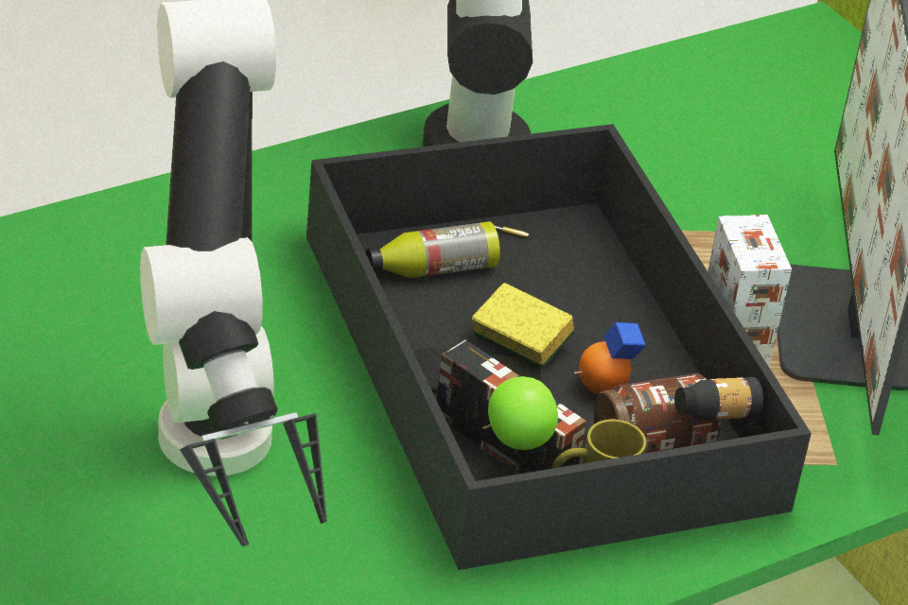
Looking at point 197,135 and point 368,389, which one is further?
point 368,389

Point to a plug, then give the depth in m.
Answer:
(513, 232), 3.135 m

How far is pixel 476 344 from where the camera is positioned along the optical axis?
2.967m

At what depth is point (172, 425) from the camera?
275.8cm

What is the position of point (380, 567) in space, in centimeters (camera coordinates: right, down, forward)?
(-7.9, 28.6, 266.6)

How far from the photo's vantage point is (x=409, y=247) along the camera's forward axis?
3019 mm

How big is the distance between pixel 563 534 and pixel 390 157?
0.596m

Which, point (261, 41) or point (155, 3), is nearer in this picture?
point (261, 41)

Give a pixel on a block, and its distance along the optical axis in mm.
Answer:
(624,340), 2855 mm

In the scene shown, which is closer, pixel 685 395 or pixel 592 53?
pixel 685 395

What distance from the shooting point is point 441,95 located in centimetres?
495.5

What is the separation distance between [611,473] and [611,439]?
0.331ft

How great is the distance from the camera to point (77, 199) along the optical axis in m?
3.120

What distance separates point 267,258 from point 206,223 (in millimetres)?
604

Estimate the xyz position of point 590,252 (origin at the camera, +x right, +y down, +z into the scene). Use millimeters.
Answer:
(173, -63, 3129)

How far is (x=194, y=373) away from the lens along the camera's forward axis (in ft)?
8.798

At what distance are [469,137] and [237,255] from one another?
82.4 cm

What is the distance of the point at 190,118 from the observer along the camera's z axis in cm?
249.4

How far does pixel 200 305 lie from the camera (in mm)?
2432
